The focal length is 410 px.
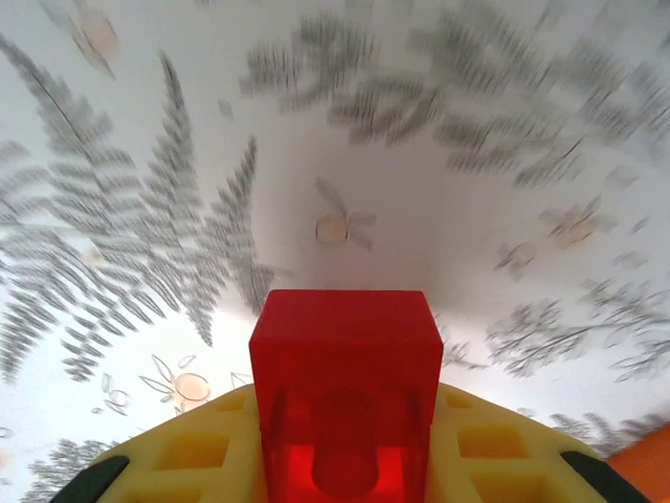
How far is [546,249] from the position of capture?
110 millimetres

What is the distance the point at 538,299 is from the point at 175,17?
118 mm

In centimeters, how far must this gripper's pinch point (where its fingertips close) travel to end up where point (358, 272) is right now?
3.6

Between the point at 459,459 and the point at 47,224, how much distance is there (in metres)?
0.117

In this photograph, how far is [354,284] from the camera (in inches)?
4.52

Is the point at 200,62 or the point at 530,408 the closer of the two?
the point at 200,62

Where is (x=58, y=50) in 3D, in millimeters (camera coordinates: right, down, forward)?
(-68, -48, 98)

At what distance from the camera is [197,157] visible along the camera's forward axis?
10.5 cm

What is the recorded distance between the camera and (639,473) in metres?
0.057

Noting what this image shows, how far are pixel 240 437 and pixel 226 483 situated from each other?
1.1 cm

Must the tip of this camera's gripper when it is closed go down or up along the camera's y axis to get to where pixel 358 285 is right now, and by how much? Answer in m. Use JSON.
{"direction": "up", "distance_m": 0.026}

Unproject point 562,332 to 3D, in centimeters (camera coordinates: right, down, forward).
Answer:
(6.5, 2.4, 11.8)

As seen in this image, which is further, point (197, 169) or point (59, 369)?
point (59, 369)

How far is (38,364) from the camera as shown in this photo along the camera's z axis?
0.126 meters

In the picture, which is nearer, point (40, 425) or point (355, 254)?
point (355, 254)

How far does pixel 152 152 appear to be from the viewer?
0.105 meters

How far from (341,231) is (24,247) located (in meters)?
0.090

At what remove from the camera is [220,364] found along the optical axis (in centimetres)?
12.4

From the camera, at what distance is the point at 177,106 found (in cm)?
10.1

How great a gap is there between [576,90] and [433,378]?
78mm

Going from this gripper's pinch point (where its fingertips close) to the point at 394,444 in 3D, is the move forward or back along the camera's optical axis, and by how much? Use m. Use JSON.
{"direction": "back", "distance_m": 0.018}

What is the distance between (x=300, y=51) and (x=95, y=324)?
97 mm

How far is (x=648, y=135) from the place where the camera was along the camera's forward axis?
10.0 centimetres

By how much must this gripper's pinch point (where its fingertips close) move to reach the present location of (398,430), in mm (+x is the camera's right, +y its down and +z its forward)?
(10, -3, -19)

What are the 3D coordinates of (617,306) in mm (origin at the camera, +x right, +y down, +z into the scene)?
(79, 16, 115)
